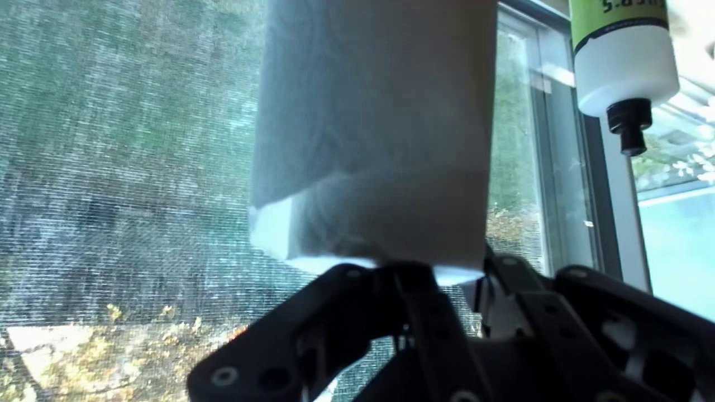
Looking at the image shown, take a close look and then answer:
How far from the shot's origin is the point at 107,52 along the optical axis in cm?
24.0

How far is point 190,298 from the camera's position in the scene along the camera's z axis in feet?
0.773

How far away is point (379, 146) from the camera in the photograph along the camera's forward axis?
12.5 cm

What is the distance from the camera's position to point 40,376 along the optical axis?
196 millimetres

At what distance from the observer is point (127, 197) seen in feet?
0.755

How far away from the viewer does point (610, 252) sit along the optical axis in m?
0.390

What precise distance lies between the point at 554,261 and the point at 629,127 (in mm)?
155

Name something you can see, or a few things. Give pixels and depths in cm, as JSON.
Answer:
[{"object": "roll", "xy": [385, 111], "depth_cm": 12.5}]

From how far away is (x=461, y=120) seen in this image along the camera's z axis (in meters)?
0.128

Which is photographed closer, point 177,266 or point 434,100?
point 434,100

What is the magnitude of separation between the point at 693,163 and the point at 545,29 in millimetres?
323

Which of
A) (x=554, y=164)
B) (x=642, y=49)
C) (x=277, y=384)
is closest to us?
(x=277, y=384)

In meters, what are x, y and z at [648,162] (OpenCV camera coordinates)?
(0.418, -0.059, 0.595)

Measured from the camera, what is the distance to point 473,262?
13.6cm

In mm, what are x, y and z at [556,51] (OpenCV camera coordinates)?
(213, -164, 445)

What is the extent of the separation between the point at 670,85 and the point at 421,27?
25.5cm

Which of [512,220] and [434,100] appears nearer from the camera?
[434,100]

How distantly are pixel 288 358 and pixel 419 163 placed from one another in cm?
6.8
